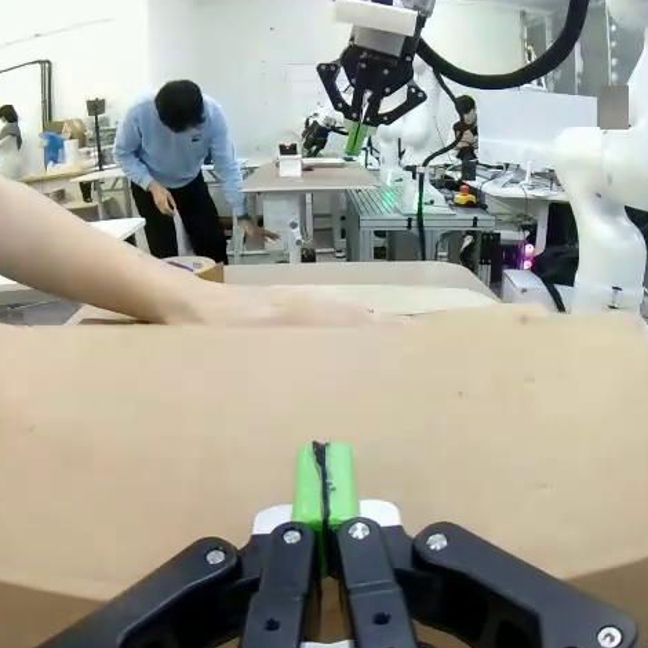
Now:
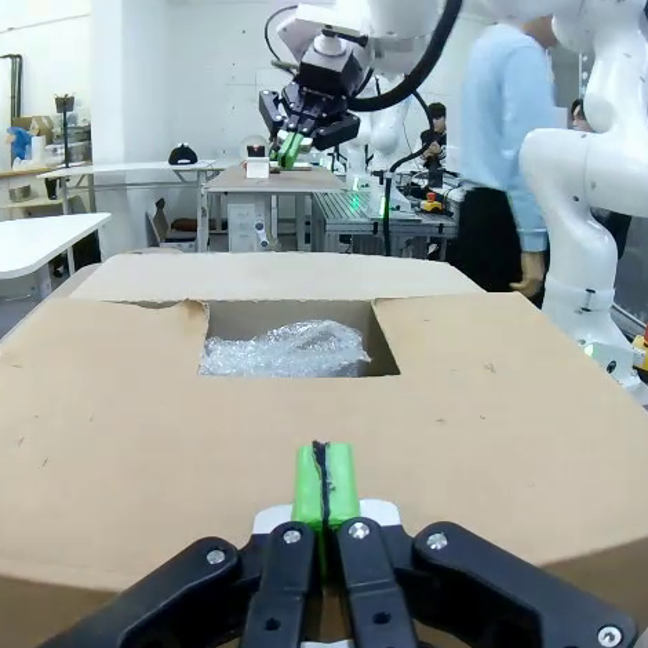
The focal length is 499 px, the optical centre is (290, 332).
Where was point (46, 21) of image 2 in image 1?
[72, 25]
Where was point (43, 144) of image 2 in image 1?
[76, 147]
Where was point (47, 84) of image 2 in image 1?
[77, 88]
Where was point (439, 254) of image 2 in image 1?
[474, 247]
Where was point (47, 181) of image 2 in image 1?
[82, 184]
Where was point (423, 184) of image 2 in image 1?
[457, 176]
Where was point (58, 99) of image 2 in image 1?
[89, 102]
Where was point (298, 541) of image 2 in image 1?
on the gripper
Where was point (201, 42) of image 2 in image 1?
[230, 40]
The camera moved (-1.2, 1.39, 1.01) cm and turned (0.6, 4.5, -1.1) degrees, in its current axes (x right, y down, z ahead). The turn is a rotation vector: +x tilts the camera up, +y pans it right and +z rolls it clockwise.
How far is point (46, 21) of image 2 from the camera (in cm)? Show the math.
Same point in image 1: (72, 25)
Lens distortion: too large to triangulate
Estimated depth ≈ 453.4 cm
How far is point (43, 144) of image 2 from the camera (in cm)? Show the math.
Same point in image 1: (76, 147)
Lens distortion: too large to triangulate
Estimated depth ≈ 428.9 cm
